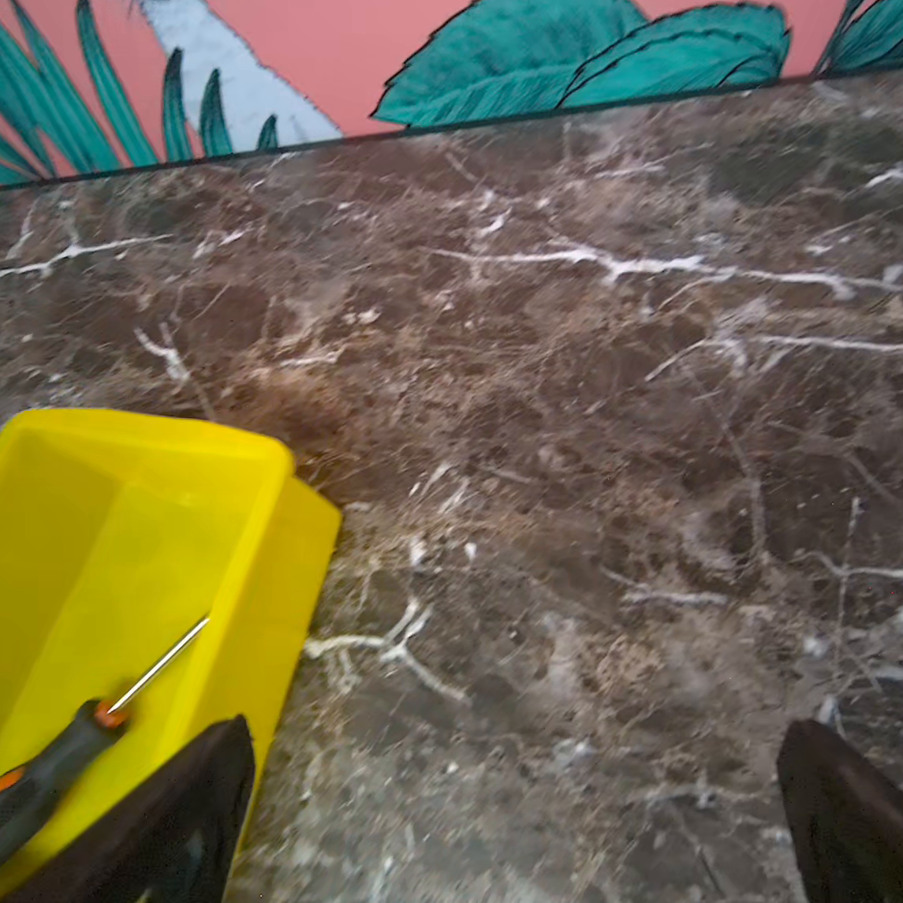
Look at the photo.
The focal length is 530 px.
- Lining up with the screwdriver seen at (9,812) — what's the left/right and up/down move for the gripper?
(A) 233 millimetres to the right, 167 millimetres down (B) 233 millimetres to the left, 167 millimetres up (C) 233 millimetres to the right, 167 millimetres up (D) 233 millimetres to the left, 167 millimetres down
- D
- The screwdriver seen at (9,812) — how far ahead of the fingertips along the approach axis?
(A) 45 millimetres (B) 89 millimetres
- B
